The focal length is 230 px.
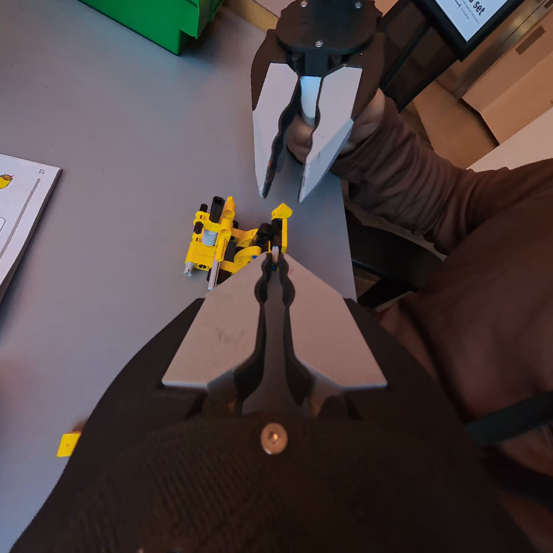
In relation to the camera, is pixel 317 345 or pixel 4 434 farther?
pixel 4 434

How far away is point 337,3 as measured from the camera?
0.170 metres

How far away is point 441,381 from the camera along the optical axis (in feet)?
0.703

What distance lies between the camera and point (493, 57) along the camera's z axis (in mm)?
3989

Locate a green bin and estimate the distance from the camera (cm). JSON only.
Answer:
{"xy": [167, 21], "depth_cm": 23.2}

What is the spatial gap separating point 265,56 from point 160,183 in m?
0.124

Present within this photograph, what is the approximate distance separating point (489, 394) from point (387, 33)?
4.120 ft

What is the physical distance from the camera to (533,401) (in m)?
0.158

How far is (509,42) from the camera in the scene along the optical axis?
3.851 meters

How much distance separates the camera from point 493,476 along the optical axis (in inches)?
6.24

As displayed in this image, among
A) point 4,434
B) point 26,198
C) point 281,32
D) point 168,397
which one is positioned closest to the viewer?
point 168,397

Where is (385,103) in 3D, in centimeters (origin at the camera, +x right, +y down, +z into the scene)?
(11.4, -18.1, 24.3)

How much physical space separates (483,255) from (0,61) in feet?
1.422

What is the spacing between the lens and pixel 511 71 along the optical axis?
3.905 meters

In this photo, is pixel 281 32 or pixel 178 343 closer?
pixel 178 343

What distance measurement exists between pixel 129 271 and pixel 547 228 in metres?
0.333

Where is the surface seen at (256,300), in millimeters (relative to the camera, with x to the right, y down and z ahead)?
(-8, 10, 94)

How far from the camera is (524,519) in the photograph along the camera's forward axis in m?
0.140

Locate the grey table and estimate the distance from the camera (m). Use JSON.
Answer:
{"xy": [119, 119], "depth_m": 0.190}
